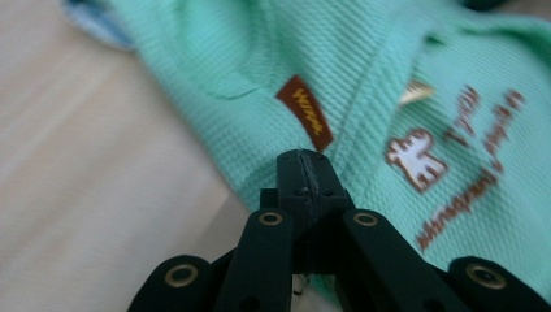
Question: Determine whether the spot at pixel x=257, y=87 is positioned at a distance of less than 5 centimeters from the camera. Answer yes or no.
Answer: No

